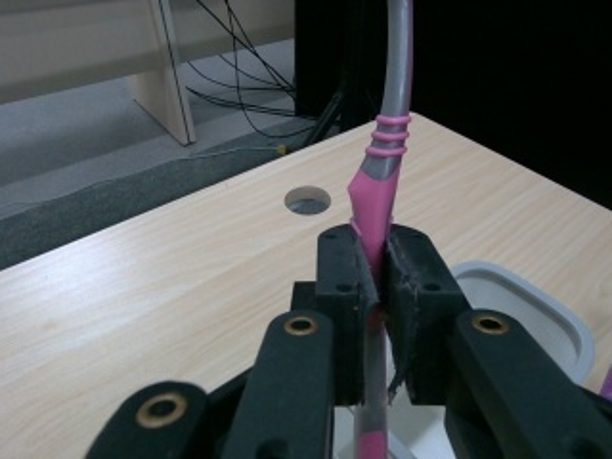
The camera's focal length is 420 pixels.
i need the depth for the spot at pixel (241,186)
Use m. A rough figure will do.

About 0.46 metres.

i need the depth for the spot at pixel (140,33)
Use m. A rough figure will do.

About 1.38 metres.

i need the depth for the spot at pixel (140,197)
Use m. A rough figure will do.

About 1.46 metres.

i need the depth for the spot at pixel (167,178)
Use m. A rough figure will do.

About 1.55 metres.

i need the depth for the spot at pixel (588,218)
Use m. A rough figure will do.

About 0.42 metres.

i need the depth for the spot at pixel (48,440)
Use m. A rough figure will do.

About 0.27 metres.

